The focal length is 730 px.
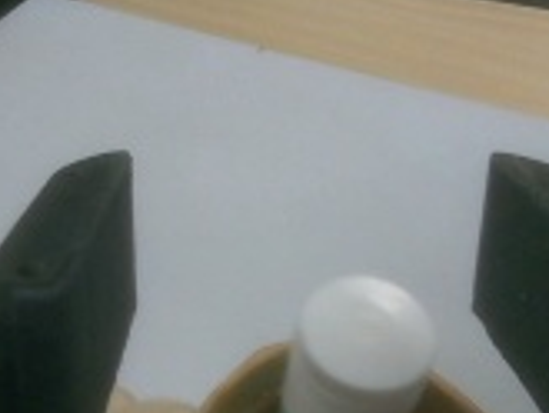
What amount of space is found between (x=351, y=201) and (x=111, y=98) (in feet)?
0.507

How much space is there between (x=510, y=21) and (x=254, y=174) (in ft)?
0.556

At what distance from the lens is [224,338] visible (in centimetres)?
26.8

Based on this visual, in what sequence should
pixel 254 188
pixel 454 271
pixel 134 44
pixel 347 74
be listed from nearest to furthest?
pixel 454 271 → pixel 254 188 → pixel 347 74 → pixel 134 44

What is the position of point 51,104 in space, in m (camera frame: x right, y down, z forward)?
(-0.123, -0.056, 0.389)

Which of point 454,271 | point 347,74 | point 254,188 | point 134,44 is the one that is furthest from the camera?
point 134,44

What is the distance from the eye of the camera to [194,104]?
1.188 feet

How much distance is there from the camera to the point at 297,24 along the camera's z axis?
1.377 feet

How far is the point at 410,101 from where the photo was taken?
0.329 meters

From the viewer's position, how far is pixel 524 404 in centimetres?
22.9

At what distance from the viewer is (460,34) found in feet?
1.258

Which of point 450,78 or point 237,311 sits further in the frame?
point 450,78

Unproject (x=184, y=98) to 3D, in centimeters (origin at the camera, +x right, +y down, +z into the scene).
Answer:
(-4.6, -5.6, 36.7)

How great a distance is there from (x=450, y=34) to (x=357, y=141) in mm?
108

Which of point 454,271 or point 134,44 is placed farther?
point 134,44

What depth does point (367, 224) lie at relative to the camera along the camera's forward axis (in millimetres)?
288

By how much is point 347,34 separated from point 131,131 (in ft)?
0.442

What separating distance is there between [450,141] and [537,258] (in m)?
0.225

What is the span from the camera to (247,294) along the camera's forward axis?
10.95 inches

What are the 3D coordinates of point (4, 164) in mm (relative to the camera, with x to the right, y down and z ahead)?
(-138, -21, 363)

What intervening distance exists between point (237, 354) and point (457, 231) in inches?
3.69

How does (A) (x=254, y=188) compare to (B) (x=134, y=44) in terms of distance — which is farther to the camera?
(B) (x=134, y=44)

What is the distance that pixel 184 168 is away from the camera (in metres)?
0.333
